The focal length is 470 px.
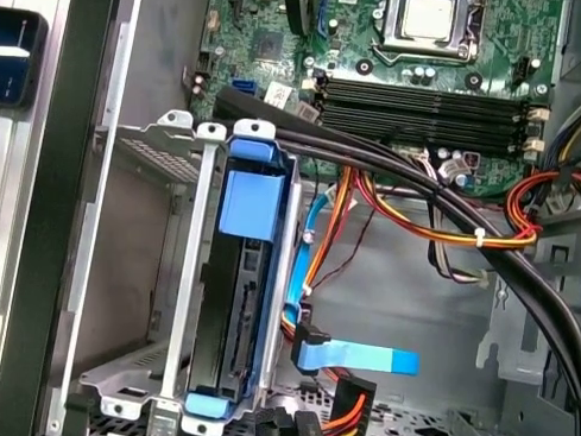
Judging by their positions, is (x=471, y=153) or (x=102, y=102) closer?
(x=102, y=102)

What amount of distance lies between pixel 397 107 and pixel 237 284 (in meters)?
0.20

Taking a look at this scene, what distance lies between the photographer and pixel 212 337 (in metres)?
0.19

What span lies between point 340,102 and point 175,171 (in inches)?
4.96

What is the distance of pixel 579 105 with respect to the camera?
342mm

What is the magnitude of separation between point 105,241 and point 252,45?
0.19m

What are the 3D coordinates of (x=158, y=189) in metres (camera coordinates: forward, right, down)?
(0.321, -0.091, -0.020)

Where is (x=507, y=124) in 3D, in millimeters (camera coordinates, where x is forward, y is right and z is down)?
(328, 145, -63)

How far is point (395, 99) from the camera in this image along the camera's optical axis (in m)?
0.33

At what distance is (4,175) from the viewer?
372mm

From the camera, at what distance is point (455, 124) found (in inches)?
12.98

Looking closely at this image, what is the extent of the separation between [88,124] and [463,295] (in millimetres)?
271

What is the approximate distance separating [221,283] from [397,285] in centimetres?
18.3

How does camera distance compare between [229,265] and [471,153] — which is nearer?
[229,265]

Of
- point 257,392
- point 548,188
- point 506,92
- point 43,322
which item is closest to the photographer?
point 43,322

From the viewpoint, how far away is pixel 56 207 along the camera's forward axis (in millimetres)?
180

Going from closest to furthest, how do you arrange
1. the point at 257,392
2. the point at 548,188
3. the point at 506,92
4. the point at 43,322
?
1. the point at 43,322
2. the point at 257,392
3. the point at 548,188
4. the point at 506,92

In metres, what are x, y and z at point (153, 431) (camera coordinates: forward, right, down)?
(0.184, -0.056, 0.088)

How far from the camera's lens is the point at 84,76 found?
186 mm

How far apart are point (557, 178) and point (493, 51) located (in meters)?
0.11

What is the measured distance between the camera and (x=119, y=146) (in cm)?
23.5

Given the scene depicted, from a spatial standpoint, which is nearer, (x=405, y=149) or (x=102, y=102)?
(x=102, y=102)

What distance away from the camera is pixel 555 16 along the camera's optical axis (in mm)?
342
